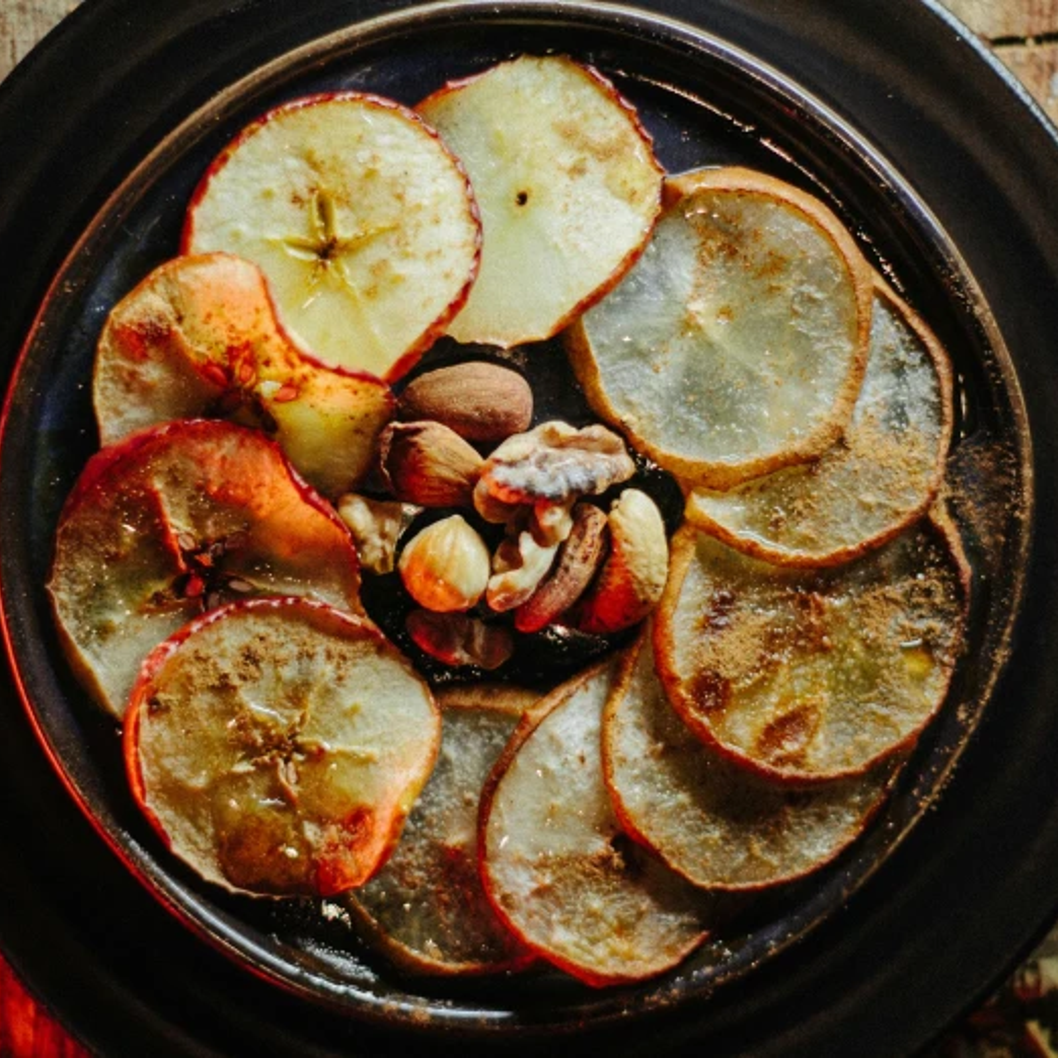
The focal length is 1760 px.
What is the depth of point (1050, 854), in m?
0.40
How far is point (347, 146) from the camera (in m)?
0.38
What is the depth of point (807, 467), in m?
0.39
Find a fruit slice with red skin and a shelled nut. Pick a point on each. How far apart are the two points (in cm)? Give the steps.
Fruit slice with red skin: pixel (576, 852), depth ≈ 38.3 cm
Shelled nut: pixel (629, 566), depth ≈ 37.7 cm
Offset in the image plane ≈ 6.3 cm
Depth offset = 38.3 − 37.7 = 0.6 cm
Total distance = √(offset in the image plane² + depth offset²) = √(6.3² + 0.6²) = 6.3 cm
